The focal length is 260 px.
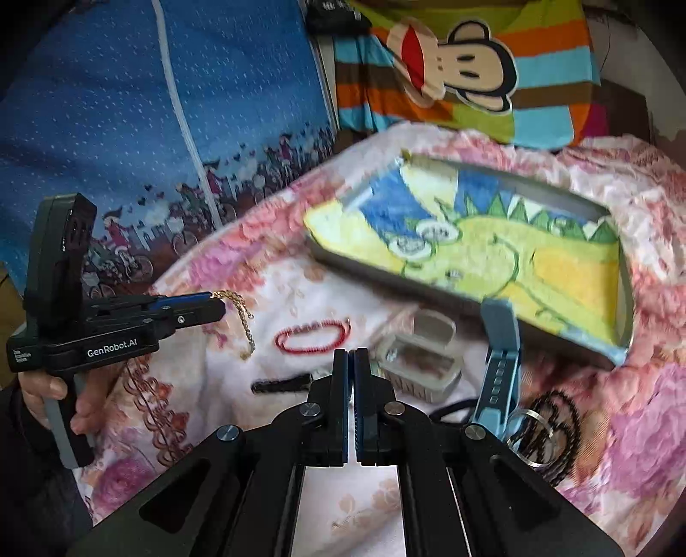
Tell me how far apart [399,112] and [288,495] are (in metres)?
1.394

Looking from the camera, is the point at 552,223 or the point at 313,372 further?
the point at 552,223

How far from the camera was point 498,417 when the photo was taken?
123mm

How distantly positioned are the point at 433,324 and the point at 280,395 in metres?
0.132

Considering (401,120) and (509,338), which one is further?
(401,120)

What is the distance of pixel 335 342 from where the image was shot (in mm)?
223

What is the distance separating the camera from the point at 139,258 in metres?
0.659

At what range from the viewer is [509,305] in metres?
0.118

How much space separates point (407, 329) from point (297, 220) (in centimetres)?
27.6

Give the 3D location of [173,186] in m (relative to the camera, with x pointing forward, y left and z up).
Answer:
(0.679, 0.557, 0.334)

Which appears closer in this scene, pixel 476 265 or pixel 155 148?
pixel 476 265

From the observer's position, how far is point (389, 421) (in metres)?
0.070

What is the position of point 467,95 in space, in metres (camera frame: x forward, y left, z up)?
(0.913, -0.594, 0.935)

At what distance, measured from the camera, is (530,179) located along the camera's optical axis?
11.20 inches

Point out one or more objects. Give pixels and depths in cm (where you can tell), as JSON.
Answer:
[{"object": "gold chain", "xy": [243, 316]}, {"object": "red braided bracelet", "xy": [310, 336]}, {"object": "shallow tray", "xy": [618, 342]}, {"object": "blue rubbery watch strap", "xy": [499, 364], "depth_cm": 14.0}]

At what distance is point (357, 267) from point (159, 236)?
2.556 ft

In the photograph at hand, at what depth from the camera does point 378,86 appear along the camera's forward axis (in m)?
1.063

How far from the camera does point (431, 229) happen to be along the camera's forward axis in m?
0.301
